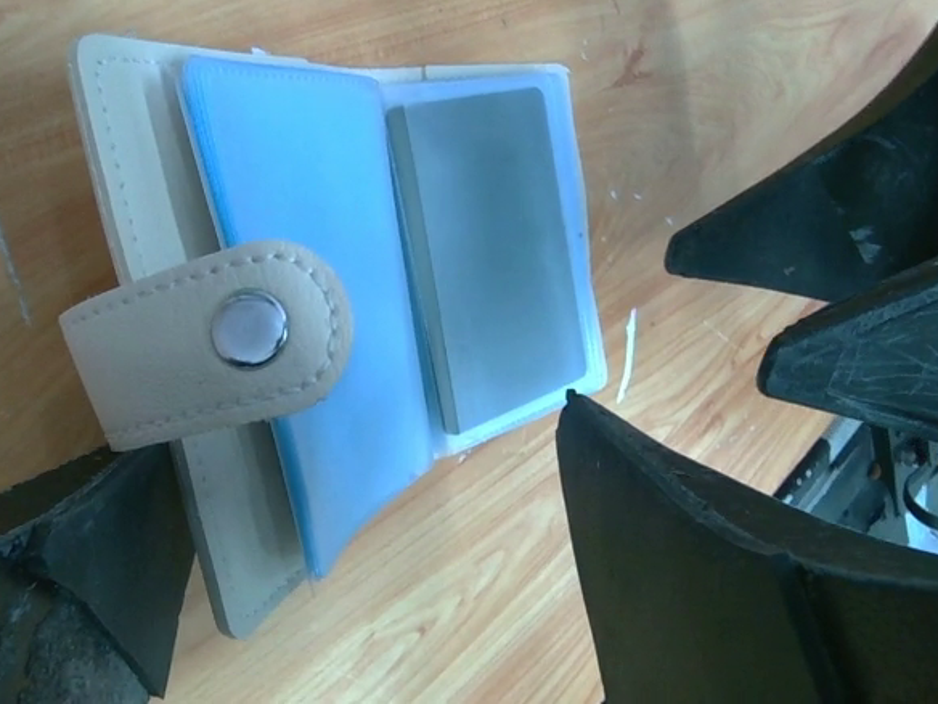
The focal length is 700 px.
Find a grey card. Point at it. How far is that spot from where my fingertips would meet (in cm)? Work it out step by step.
Where the fingertips would meet: at (386, 406), depth ≈ 14.9 cm
Grey card: at (473, 156), depth ≈ 18.1 cm
Forward = object depth − fingertip depth = 18.1 − 14.9 = 3.2 cm
Right of the fingertips ≈ 2.2 cm
Down from the fingertips ≈ -6.1 cm
Distance = √(forward² + right² + down²) = √(3.2² + 2.2² + (-6.1)²) = 7.2 cm
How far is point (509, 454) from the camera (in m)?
0.21
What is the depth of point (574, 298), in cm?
20.6
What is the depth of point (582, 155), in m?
0.23
